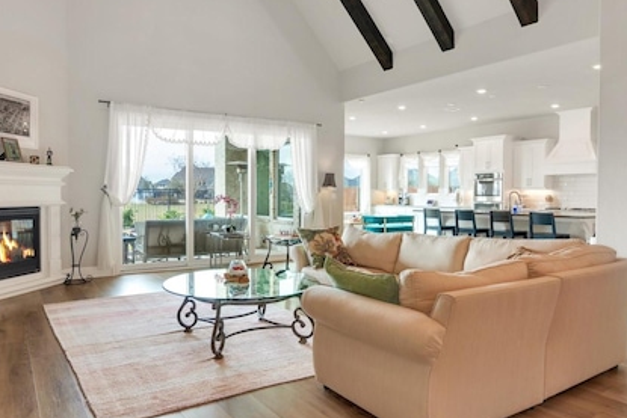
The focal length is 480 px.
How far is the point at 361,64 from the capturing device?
26.8 ft

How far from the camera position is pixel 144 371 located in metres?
3.10

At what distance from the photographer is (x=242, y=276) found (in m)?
3.82

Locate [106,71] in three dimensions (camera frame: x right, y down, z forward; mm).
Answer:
(-2792, -1853, 6127)

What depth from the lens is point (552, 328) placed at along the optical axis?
2838mm

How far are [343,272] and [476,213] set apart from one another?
6014mm

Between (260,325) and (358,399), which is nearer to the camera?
(358,399)

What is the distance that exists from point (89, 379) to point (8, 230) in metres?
3.08

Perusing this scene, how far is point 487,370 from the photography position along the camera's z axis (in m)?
2.46

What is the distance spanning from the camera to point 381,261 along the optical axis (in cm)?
479

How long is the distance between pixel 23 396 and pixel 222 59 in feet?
18.6

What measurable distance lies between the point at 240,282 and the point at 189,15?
189 inches

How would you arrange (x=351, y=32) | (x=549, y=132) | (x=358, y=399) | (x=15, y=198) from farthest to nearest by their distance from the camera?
(x=549, y=132) > (x=351, y=32) > (x=15, y=198) > (x=358, y=399)

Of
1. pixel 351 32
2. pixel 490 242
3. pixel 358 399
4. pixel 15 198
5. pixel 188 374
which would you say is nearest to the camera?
pixel 358 399

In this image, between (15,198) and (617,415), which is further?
(15,198)

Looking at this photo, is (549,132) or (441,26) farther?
(549,132)

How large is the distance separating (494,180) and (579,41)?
17.9 ft

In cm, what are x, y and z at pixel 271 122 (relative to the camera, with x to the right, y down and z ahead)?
(-71, -143, 776)

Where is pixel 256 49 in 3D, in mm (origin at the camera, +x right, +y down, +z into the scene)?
(-949, -2619, 7587)

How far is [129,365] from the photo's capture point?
10.5 feet

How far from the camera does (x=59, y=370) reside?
10.2 ft

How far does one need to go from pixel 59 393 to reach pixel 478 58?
599 cm

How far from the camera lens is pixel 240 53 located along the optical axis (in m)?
7.42
